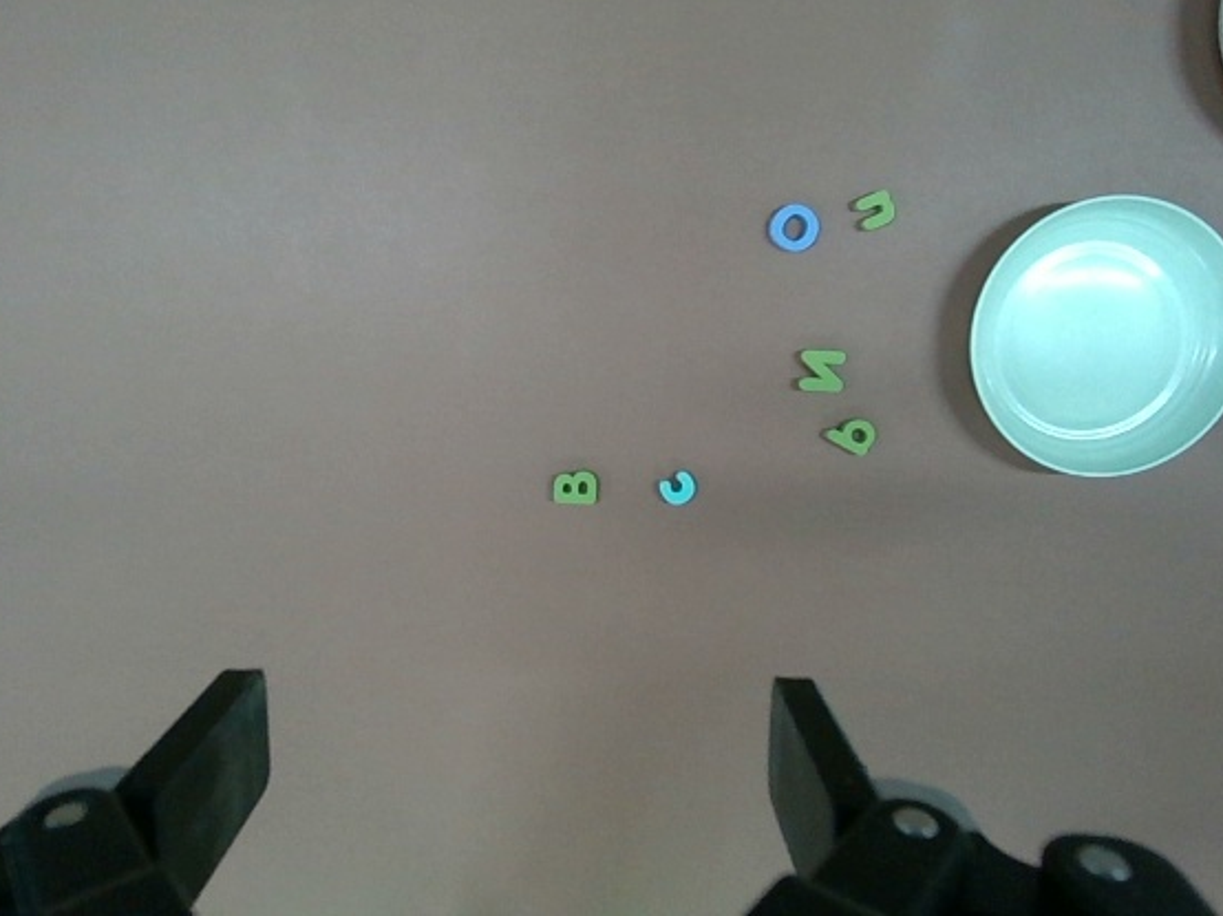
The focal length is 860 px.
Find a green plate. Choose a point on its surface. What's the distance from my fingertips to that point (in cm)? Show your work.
Where the fingertips would meet: pixel (520, 719), depth ~ 16.4 cm
Green plate: pixel (1113, 314), depth ~ 61.5 cm
Forward = object depth - fingertip depth = 61.5 - 16.4 = 45.1 cm
Right of the fingertips ~ 40.1 cm
Down from the fingertips ~ -12.1 cm
Straight-line distance = sqrt(forward**2 + right**2 + down**2) = sqrt(45.1**2 + 40.1**2 + (-12.1)**2) = 61.6 cm
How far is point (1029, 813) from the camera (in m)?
0.671
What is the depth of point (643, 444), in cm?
63.3
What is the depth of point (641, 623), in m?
0.651
